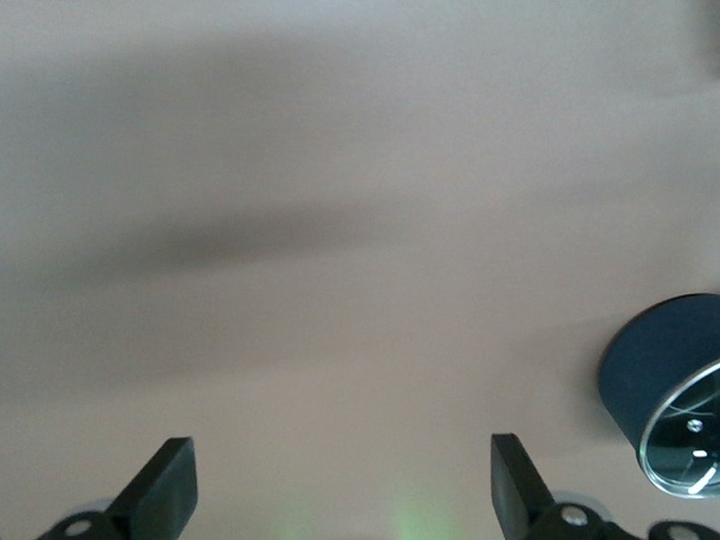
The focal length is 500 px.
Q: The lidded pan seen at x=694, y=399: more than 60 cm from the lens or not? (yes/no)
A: no
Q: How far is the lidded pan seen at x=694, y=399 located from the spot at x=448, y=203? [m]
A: about 0.247 m
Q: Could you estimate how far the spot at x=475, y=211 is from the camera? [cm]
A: about 38.7 cm
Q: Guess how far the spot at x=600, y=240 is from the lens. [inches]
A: about 16.1 in
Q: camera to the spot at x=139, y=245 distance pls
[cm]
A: about 38.3 cm
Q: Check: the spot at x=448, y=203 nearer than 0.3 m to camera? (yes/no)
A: no
